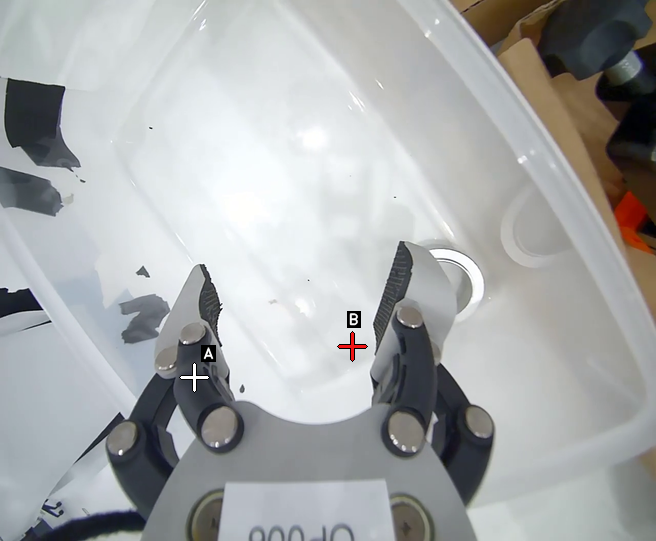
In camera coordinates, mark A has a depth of 7 centimetres.
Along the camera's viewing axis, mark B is 19 centimetres out.
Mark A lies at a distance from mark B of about 13 centimetres.
